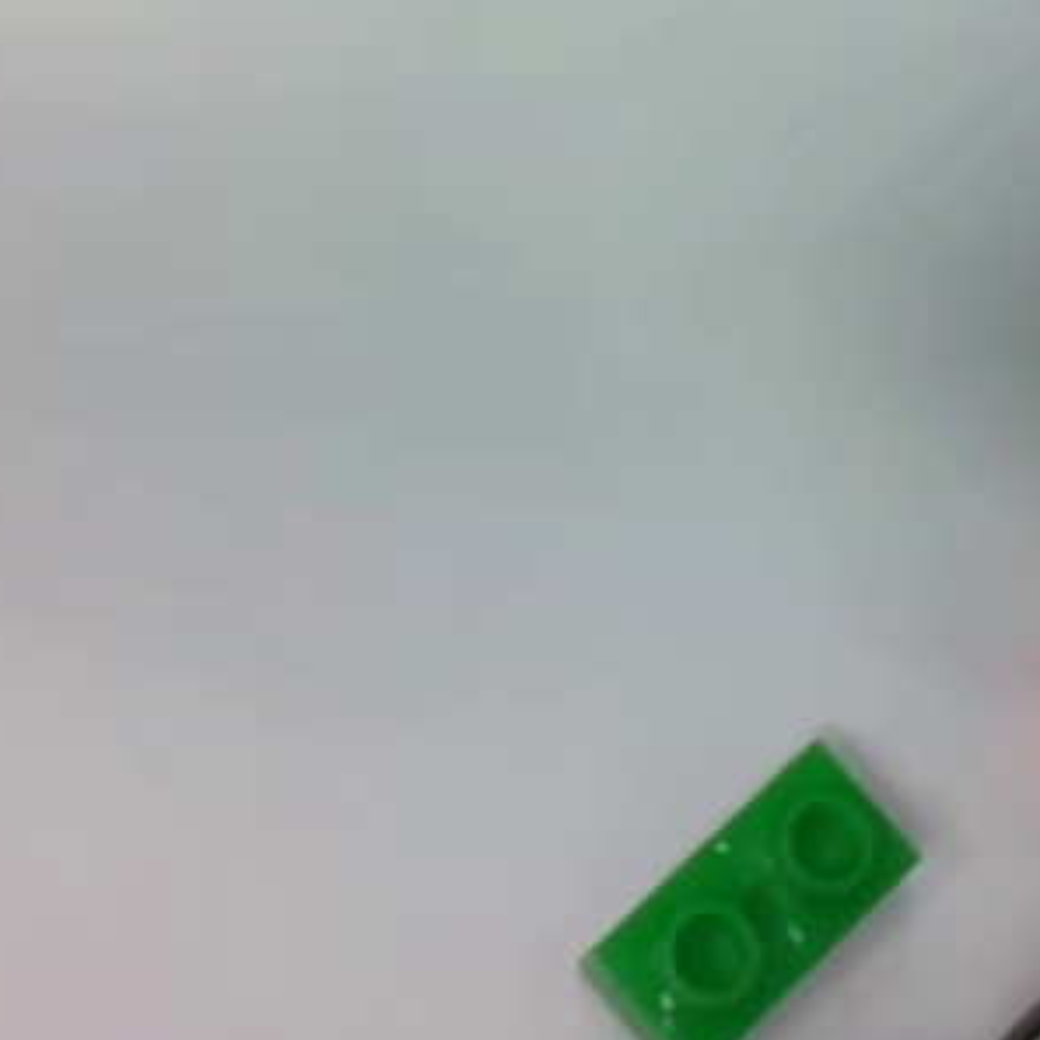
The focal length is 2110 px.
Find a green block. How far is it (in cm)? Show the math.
Pixel: (751, 901)
Edge pixels: (696, 852), (810, 971)
Size in pixels = √((810 − 696)² + (971 − 852)²) = 165 px
True size ≈ 1.6 cm
Distance = focal length × true size / size in pixels = 2110 × 1.6 / 165 = 20.5 cm
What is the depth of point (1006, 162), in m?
0.26
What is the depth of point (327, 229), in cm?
24.9
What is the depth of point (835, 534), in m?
0.24
